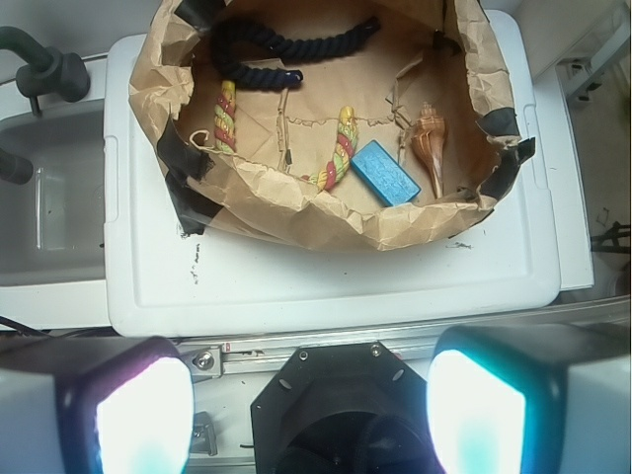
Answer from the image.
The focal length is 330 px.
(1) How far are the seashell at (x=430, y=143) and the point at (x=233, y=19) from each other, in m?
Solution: 0.212 meters
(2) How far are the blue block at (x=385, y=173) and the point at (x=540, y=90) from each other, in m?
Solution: 0.198 meters
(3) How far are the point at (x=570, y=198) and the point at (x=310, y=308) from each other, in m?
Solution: 0.275 meters
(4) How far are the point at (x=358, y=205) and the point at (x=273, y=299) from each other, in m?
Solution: 0.114 meters
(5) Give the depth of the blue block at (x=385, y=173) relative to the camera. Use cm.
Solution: 27.8 centimeters
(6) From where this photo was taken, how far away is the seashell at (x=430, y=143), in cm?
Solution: 27.5 centimeters
